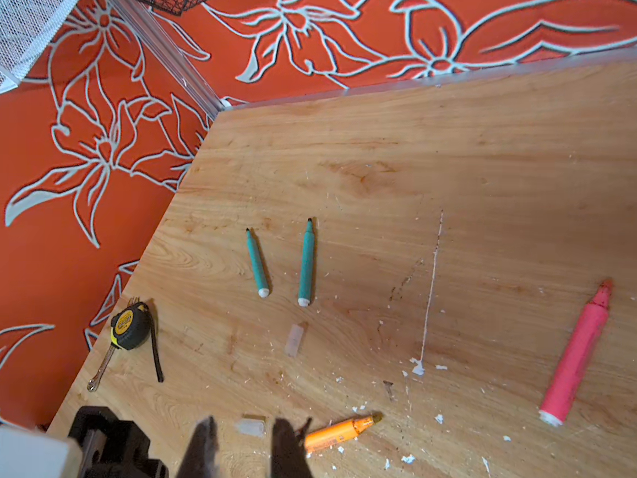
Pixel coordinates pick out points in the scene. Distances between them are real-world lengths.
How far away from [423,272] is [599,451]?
0.611 ft

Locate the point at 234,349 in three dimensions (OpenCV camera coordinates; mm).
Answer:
(-119, 143, 503)

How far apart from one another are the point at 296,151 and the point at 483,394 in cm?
42.2

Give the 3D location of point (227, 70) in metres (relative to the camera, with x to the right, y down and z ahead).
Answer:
(-0.193, -0.332, 0.744)

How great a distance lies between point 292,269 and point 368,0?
36.2 cm

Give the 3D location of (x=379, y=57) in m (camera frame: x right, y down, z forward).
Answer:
(0.089, -0.266, 0.602)

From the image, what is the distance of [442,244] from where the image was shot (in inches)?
17.70

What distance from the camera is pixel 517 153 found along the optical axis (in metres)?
0.462

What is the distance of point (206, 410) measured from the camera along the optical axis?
47.7cm

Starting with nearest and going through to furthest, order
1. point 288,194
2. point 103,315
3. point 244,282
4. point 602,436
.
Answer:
point 602,436
point 244,282
point 288,194
point 103,315

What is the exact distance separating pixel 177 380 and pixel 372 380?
0.954 feet

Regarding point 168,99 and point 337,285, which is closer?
point 337,285

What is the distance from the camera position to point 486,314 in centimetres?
39.8

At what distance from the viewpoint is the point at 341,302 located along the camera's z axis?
46.9cm

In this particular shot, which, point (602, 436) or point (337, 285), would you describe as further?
point (337, 285)

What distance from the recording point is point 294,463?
0.252ft

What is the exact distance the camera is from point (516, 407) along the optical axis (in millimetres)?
356

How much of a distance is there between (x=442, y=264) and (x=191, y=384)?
0.360 m

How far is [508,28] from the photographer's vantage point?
19.89 inches

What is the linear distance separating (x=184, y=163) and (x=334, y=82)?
0.383 metres

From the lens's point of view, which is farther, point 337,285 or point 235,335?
point 235,335

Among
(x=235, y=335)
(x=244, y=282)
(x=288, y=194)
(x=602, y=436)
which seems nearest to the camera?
(x=602, y=436)

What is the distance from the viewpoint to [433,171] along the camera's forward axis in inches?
19.64
